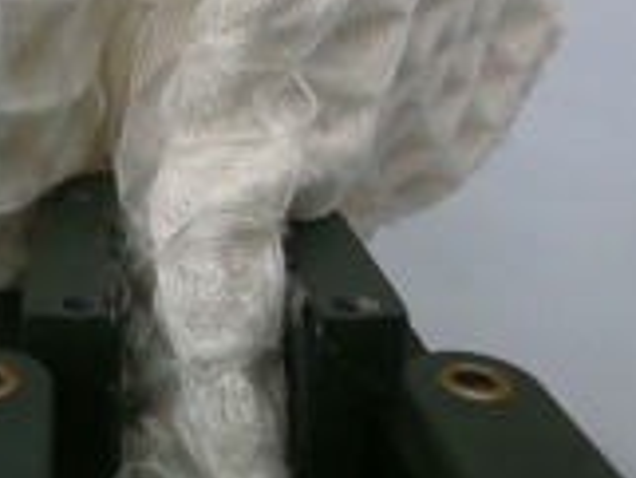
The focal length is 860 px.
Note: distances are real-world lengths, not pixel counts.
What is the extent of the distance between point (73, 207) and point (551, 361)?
14.3 centimetres

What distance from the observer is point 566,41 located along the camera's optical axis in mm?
296

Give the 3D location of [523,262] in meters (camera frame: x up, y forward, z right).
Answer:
(-0.005, 0.230, 0.048)

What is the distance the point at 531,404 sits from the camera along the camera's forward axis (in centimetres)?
7.4

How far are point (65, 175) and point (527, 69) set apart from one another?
0.275 feet

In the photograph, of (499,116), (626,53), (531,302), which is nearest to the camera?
(499,116)

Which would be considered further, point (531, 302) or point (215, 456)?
point (531, 302)

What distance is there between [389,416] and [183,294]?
2.1cm

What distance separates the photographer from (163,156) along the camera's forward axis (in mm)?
88

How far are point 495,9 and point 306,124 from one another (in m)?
0.053

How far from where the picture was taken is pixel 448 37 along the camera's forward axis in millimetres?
122

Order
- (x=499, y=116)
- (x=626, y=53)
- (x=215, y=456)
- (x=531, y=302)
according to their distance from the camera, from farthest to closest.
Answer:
(x=626, y=53) → (x=531, y=302) → (x=499, y=116) → (x=215, y=456)

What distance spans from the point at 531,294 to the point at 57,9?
16.1 cm

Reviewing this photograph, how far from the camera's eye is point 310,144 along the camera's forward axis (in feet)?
0.306

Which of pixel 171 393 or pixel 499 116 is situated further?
pixel 499 116

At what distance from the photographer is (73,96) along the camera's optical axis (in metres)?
0.091

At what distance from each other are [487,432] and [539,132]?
205mm

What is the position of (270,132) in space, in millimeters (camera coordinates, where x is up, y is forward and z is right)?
(11, 91, -5)

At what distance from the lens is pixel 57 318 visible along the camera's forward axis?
0.241ft

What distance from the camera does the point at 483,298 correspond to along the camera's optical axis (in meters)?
0.222

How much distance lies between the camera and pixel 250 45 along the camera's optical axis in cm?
8.8

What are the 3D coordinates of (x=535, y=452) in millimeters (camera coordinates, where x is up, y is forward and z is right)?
(-15, 68, 15)

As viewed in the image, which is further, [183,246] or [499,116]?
[499,116]
